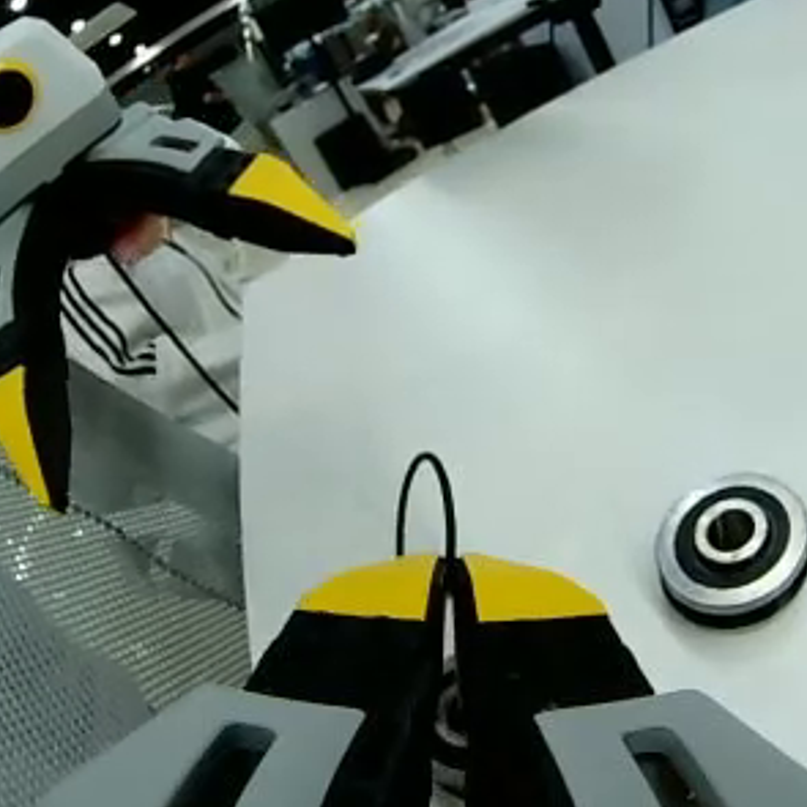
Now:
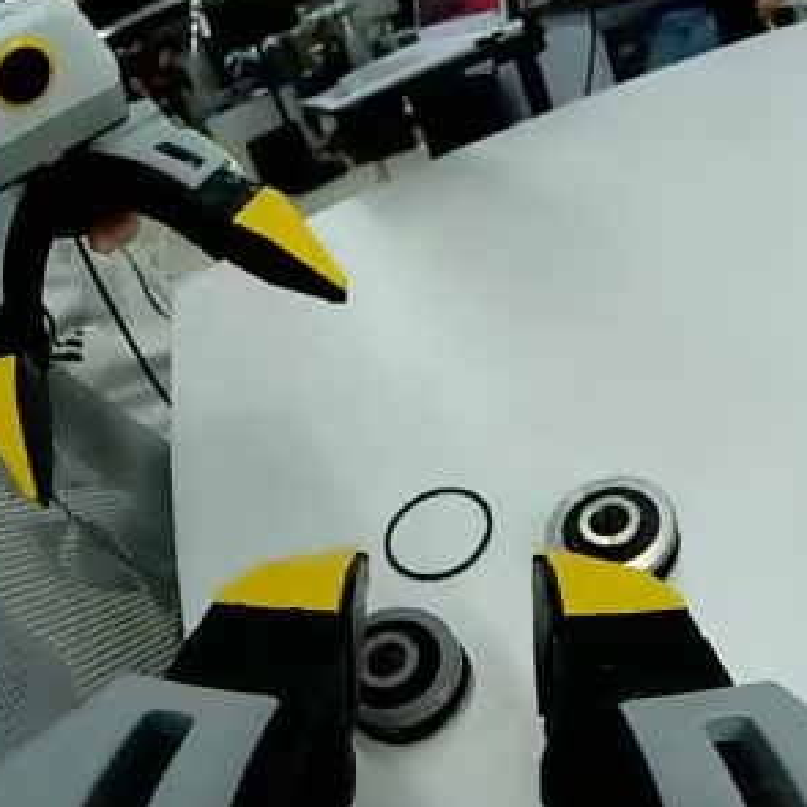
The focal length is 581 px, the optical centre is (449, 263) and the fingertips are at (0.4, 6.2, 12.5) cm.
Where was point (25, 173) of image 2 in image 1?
[29, 194]
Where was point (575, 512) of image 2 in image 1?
[690, 521]
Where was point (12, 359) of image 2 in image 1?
[21, 372]
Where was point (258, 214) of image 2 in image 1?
[255, 182]
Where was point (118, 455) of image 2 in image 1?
[182, 473]
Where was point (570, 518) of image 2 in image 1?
[683, 528]
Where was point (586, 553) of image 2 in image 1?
[705, 574]
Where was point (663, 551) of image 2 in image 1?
[794, 566]
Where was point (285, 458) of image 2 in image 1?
[356, 463]
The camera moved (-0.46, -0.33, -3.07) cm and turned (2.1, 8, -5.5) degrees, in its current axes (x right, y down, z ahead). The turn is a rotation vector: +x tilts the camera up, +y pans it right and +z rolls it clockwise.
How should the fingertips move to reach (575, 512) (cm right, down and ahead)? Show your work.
Same point in image 1: (690, 521)
Lens distortion: too large to triangulate
Depth by eye ≈ 17.4 cm
Right of the camera ≈ 4.1 cm
Down from the camera ≈ 8.1 cm
Offset = (right, down, depth) - fingertips = (4.1, 8.1, 17.4) - (0.4, 6.2, 12.5) = (3.7, 1.9, 4.9) cm
Between the fingers? no
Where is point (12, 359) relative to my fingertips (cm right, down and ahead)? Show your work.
Same point in image 1: (21, 372)
Lens distortion: large, but it mostly cancels out here
Corrected for the turn = (21, 372) rotated by (-2.1, -8, 5.5) degrees = (-134, 358)
Disparity in x = -134 - 12 = -146 px
Pixels from centre = -134 - 449 = -583 px
Depth = (focal length · move right - pixels from centre · move ahead) / disparity = (581 · (-0.46) - (-583) · (-3.07)) / (-146) = (-267.26 - 1789.81) / (-146) = -2057.07 / (-146) = 14.1 cm
Right of the camera ≈ -13.6 cm
Down from the camera ≈ 3.0 cm
Offset = (right, down, depth) - fingertips = (-13.6, 3.0, 14.1) - (0.4, 6.2, 12.5) = (-14.0, -3.2, 1.6) cm
Between the fingers? no
